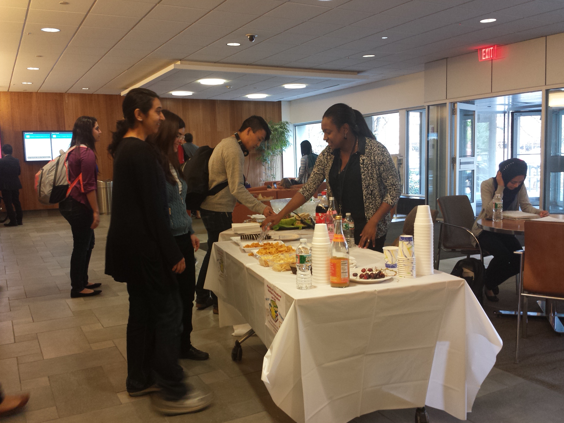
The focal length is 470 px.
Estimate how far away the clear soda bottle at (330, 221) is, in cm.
268.6
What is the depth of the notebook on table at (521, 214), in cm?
402.0
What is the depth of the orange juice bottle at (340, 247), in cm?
193.8
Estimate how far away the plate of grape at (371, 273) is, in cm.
201.4
